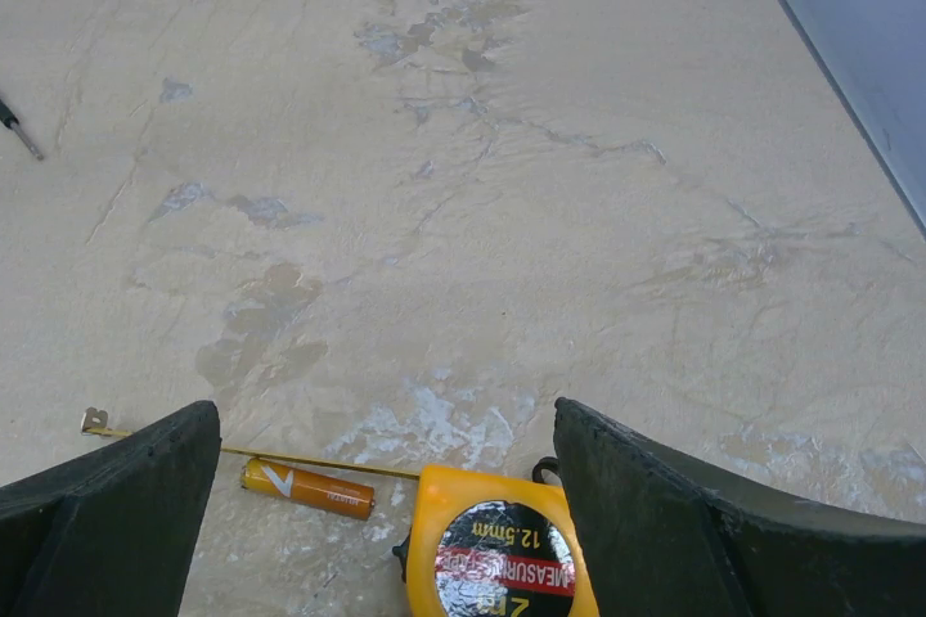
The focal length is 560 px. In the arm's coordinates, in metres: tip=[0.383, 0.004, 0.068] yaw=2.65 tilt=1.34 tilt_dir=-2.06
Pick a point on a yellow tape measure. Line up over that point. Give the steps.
Yellow tape measure: pixel (500, 546)
Going straight down, the gripper lands at: (389, 464)
Offset right in the image ~ 0.032 m
Offset up in the image ~ -0.030 m
Image right, in the arm's axes = (cos(yaw), sin(yaw)) = (cos(2.65), sin(2.65)) = (-0.882, 0.472)
Image up, in the arm's axes = (-sin(yaw), cos(yaw)) = (-0.472, -0.882)
Move = offset right * image right + offset up * image up = 0.032 * (-0.882, 0.472) + (-0.030) * (-0.472, -0.882) = (-0.014, 0.042) m
Target = tip + move = (0.383, 0.004) + (-0.014, 0.042) = (0.369, 0.046) m
Distance to move = sqrt((-0.014)**2 + 0.042**2) = 0.044 m
Lined up before moving (within 0.02 m)? 0.044 >= 0.02, so no
